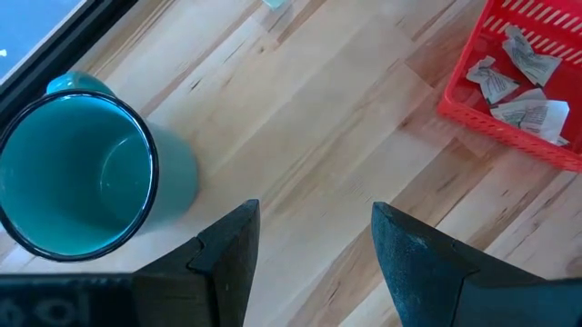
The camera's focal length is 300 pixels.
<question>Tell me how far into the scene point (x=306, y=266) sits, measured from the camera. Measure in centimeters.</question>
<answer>Looks like 27 centimeters.</answer>
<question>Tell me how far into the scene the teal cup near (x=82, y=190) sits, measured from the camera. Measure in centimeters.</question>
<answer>Looks like 25 centimeters.</answer>
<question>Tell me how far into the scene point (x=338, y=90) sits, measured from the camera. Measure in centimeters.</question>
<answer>Looks like 28 centimeters.</answer>
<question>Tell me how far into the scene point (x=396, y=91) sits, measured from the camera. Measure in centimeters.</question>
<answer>Looks like 28 centimeters.</answer>
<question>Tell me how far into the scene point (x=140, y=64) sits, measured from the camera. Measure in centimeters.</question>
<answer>Looks like 29 centimeters.</answer>
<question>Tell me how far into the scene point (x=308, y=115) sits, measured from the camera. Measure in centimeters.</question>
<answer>Looks like 28 centimeters.</answer>
